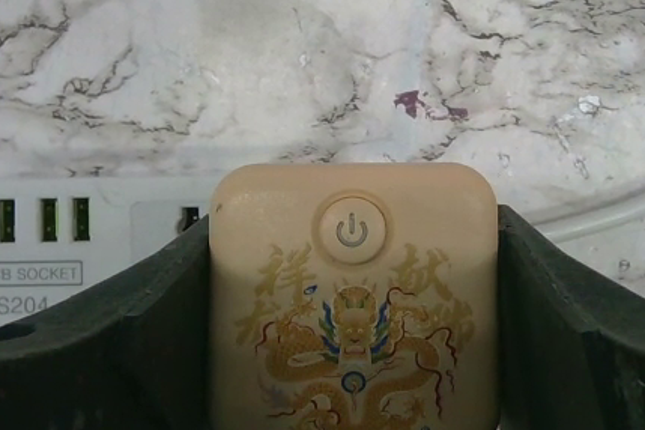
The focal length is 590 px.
<question>To end up at the beige cube plug, should the white power strip be nudged left or right? Return JSON.</question>
<answer>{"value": "right"}</answer>
<question>The beige cube plug stays put; to reach it, must the white power strip move farther from the camera or closer to it? Return JSON.</question>
<answer>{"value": "closer"}</answer>
